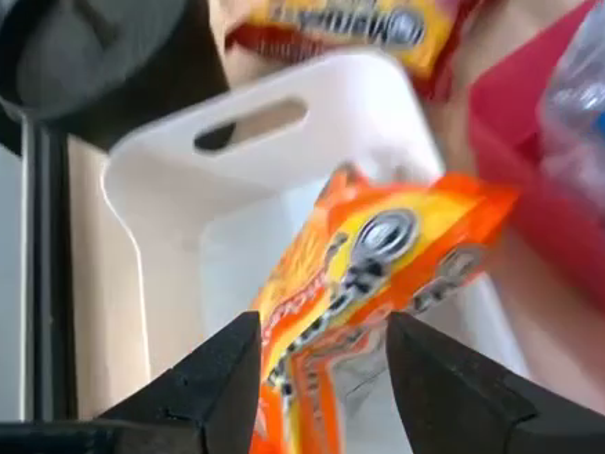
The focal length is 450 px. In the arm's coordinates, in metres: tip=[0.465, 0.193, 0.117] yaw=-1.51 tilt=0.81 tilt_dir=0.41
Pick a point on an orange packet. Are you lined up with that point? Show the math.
Orange packet: pixel (357, 298)
Spot straight below the gripper: (354, 353)
Offset right in the image ≈ 0.005 m
Offset up in the image ≈ 0.013 m
Image right, in the arm's axes = (cos(yaw), sin(yaw)) = (cos(-1.51), sin(-1.51)) = (0.061, -0.998)
Image up, in the arm's axes = (-sin(yaw), cos(yaw)) = (0.998, 0.061)
Move = offset right × image right + offset up × image up = 0.005 × (0.061, -0.998) + 0.013 × (0.998, 0.061) = (0.013, -0.004) m
Target = tip + move = (0.465, 0.193) + (0.013, -0.004) = (0.478, 0.189) m
Length of the move = √(0.013² + (-0.004)²) = 0.014 m
Lined up (within 0.02 m)? 0.014 < 0.02, so yes
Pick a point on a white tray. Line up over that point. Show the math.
White tray: pixel (177, 207)
Spot straight below the gripper: (354, 353)
Offset right in the image ≈ -0.090 m
Offset up in the image ≈ 0.083 m
Image right, in the arm's axes = (cos(yaw), sin(yaw)) = (cos(-1.51), sin(-1.51)) = (0.061, -0.998)
Image up, in the arm's axes = (-sin(yaw), cos(yaw)) = (0.998, 0.061)
Move = offset right × image right + offset up × image up = -0.090 × (0.061, -0.998) + 0.083 × (0.998, 0.061) = (0.077, 0.095) m
Target = tip + move = (0.465, 0.193) + (0.077, 0.095) = (0.542, 0.288) m
Length of the move = √(0.077² + 0.095²) = 0.122 m
Lined up before the move (within 0.02 m)? 0.122 ≥ 0.02, so no
